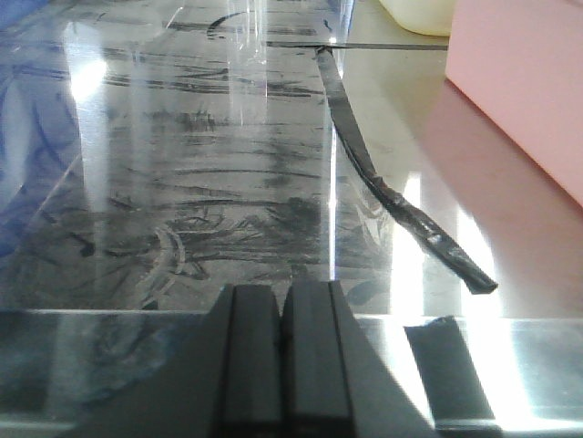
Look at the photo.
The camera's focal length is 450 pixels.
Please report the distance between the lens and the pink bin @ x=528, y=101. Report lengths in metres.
0.268
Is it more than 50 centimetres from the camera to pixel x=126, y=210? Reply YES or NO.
NO
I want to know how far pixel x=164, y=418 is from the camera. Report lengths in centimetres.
6.2
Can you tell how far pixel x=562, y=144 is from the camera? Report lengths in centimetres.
24.1
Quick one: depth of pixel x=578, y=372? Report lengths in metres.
0.148
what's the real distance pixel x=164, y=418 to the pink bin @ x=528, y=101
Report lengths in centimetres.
27.7
